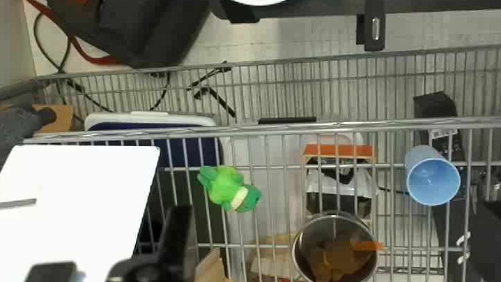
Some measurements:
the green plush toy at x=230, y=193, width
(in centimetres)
4.6 centimetres.
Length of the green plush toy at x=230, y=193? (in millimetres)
79 millimetres.
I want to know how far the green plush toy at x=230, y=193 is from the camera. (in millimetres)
601 millimetres.
